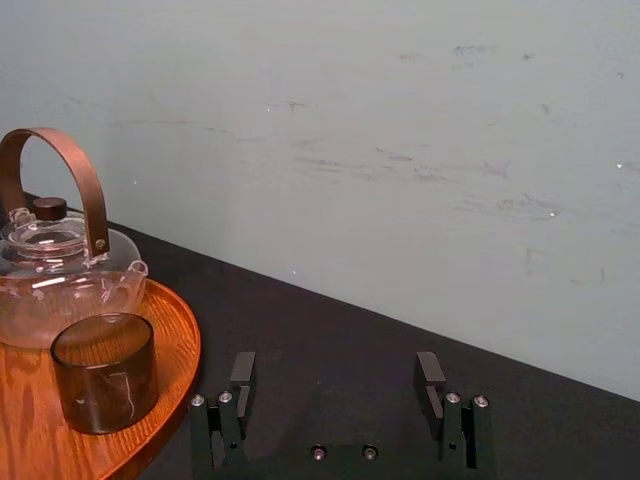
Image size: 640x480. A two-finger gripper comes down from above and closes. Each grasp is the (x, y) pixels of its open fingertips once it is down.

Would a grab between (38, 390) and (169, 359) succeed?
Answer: Yes

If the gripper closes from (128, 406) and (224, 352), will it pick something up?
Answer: No

